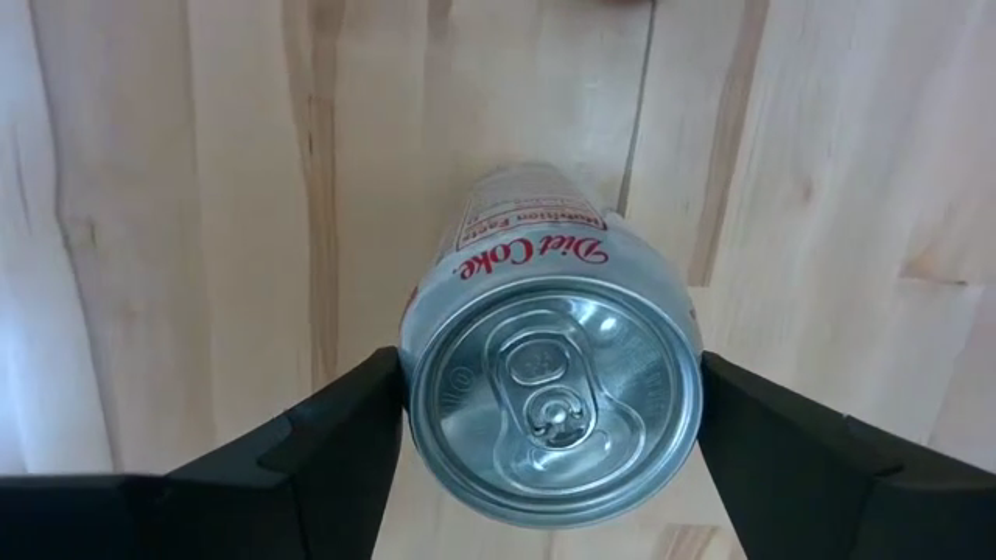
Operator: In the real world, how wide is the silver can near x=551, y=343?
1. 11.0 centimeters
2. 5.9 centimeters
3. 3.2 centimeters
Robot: 2. 5.9 centimeters
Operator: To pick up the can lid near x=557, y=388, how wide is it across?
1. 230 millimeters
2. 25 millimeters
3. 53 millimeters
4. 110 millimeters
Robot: 3. 53 millimeters
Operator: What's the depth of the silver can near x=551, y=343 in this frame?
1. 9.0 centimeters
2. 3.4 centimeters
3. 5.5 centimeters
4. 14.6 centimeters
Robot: 1. 9.0 centimeters
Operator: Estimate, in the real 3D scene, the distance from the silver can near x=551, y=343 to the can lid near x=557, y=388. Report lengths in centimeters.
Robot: 0.9 centimeters
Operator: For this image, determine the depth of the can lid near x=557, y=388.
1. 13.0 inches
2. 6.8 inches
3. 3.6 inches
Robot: 3. 3.6 inches
